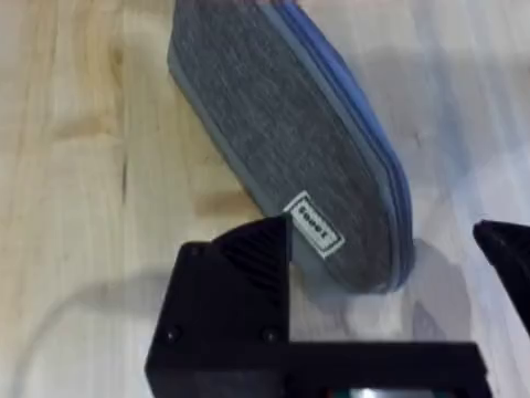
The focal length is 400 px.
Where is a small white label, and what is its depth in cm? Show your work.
Position in the image: (316, 228)
Edges: (293, 199), (335, 251)
Apparent size = √((335 − 293)² + (251 − 199)²) = 67 px
True size ≈ 3.9 cm
Depth = focal length × true size ÷ apparent size = 400 × 3.9 ÷ 67 = 23.3 cm
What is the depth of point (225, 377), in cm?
11.0
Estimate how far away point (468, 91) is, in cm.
32.3
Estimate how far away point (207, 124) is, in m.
0.277
